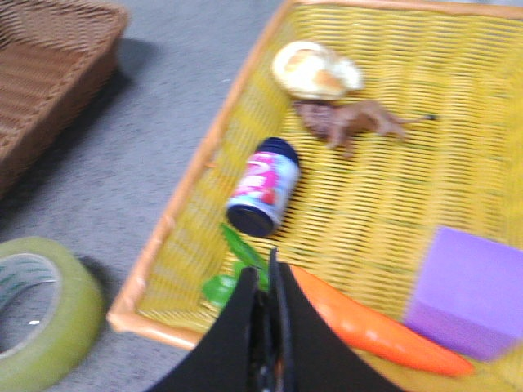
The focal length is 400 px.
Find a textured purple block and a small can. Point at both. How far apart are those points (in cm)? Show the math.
Textured purple block: at (466, 306), depth ≈ 24.2 cm
Small can: at (257, 204), depth ≈ 31.9 cm
Gap in the image plane ≈ 13.8 cm
Depth gap = 31.9 - 24.2 = 7.7 cm
Straight-line distance = sqrt(gap in the image plane^2 + depth gap^2) = sqrt(13.8^2 + 7.7^2) = 15.8 cm
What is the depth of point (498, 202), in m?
0.357
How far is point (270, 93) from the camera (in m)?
0.415
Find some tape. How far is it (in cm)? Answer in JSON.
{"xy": [59, 343], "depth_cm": 28.4}
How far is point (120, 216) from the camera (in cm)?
39.1
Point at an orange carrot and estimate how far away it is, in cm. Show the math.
Position in the image: (364, 328)
Opposite edges: (364, 350), (384, 315)
Span in pixels = sqrt((384 - 364)^2 + (350 - 315)^2) = 40 px
Real span ≈ 2.7 cm
Distance = focal length * real span / span in pixels = 400 * 2.7 / 40 = 27.0 cm
